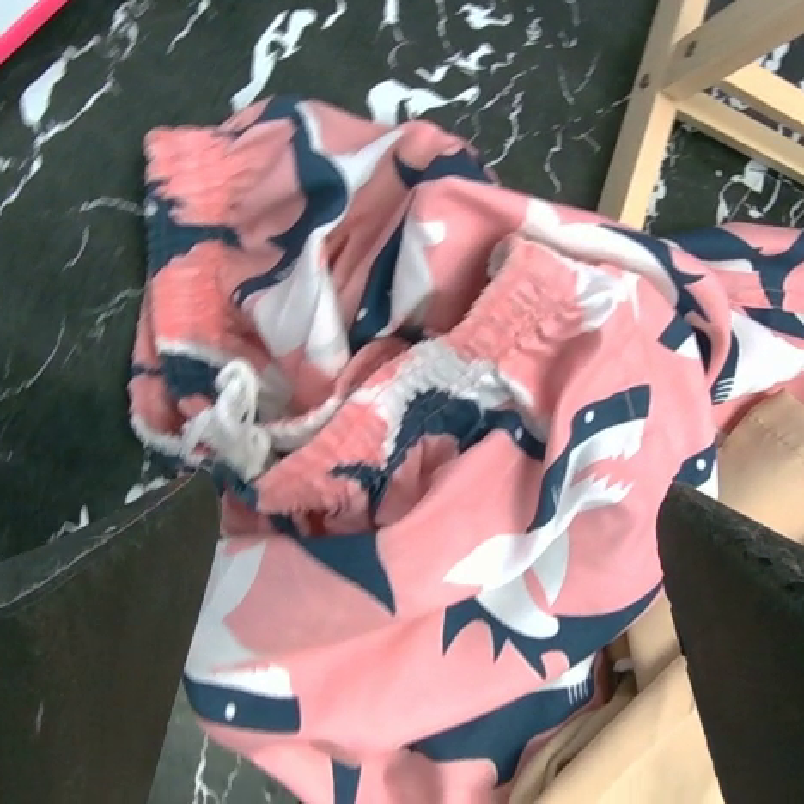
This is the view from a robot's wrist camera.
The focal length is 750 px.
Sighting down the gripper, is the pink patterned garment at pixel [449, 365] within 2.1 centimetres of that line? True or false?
False.
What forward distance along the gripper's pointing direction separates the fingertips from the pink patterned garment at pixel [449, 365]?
82 millimetres.
